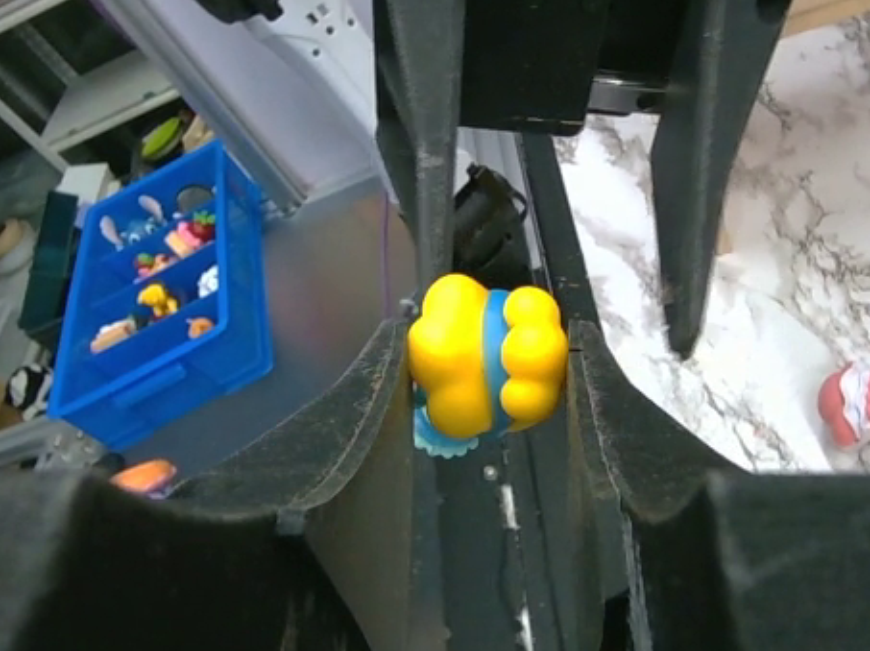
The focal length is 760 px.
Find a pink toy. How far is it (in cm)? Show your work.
Position in the image: (849, 398)
Edges: (849, 363), (849, 448)
Span in the image = 448 − 363 = 85 px
Real span ≈ 5.3 cm
Depth = focal length × real span / span in the image = 760 × 5.3 / 85 = 47.4 cm
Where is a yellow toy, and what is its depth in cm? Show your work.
Position in the image: (486, 350)
Edges: (488, 290), (488, 434)
Span in the image = 434 − 290 = 144 px
Real span ≈ 2.6 cm
Depth = focal length × real span / span in the image = 760 × 2.6 / 144 = 13.7 cm
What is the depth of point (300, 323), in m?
0.80
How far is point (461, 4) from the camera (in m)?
0.16
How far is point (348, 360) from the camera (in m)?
0.74
